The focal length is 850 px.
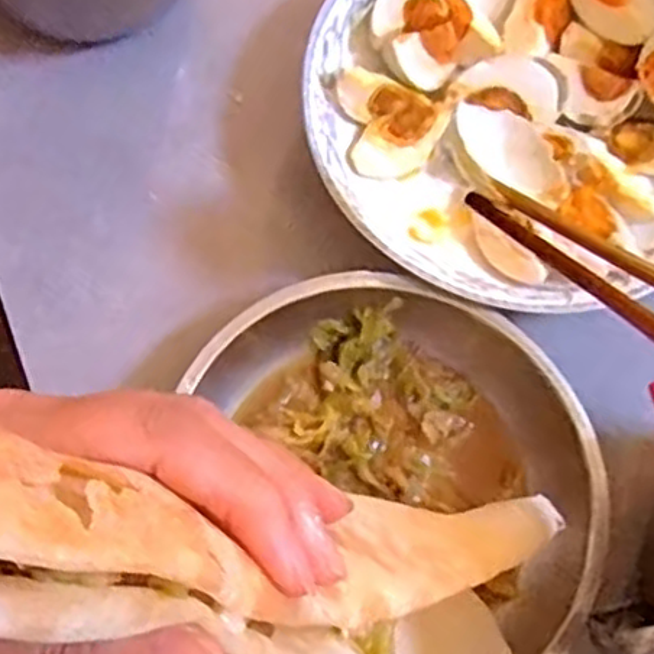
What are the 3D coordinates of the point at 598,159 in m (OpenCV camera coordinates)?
(0.131, -0.083, 0.442)

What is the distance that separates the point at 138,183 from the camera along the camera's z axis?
0.434 meters

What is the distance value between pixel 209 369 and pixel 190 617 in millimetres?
224

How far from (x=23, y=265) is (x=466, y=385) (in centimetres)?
22.7

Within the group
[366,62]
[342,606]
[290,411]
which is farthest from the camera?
[366,62]

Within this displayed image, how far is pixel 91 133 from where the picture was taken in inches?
17.17

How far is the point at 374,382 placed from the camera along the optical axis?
0.412 m

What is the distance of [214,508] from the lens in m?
0.179

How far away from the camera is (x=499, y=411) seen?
41.9 cm

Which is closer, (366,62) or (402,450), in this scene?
(402,450)

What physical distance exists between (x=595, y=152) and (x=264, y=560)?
33.2cm

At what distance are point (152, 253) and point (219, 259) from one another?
0.034 metres

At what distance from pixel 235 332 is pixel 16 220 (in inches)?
5.33

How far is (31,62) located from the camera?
0.441m

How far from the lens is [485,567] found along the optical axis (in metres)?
0.261

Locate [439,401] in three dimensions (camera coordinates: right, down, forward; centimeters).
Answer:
(5.1, 3.5, 41.7)

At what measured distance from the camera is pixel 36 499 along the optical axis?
13.5cm

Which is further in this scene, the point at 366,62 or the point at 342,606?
the point at 366,62

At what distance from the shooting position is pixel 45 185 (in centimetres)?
42.1

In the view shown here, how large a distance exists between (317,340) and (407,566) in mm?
186

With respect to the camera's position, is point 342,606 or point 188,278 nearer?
point 342,606

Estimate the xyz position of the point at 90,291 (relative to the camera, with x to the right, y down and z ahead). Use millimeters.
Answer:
(-119, -18, 410)

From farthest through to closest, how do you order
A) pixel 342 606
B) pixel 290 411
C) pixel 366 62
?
pixel 366 62 > pixel 290 411 > pixel 342 606
